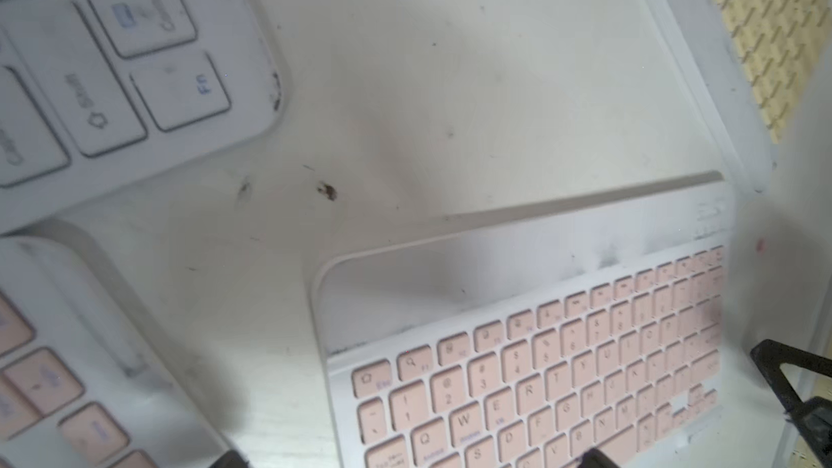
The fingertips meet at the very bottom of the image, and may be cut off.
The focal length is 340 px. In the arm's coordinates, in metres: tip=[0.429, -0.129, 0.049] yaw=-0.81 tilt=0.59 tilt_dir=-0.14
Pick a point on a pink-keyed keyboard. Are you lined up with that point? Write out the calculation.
Pink-keyed keyboard: at (481, 410)
Spot straight below the gripper: (370, 411)
Gap right in the image ≈ 0.050 m
Gap up in the image ≈ -0.010 m
Image right, in the arm's axes = (cos(yaw), sin(yaw)) = (cos(-0.81), sin(-0.81)) = (0.689, -0.724)
Image up, in the arm's axes = (-sin(yaw), cos(yaw)) = (0.724, 0.689)
Move = gap right × image right + gap up × image up = 0.050 × (0.689, -0.724) + (-0.010) × (0.724, 0.689) = (0.027, -0.043) m
Target = tip + move = (0.429, -0.129) + (0.027, -0.043) = (0.456, -0.172) m
Length of the move = √(0.027² + (-0.043)²) = 0.051 m
Lined up (within 0.02 m)? 0.051 ≥ 0.02, so no
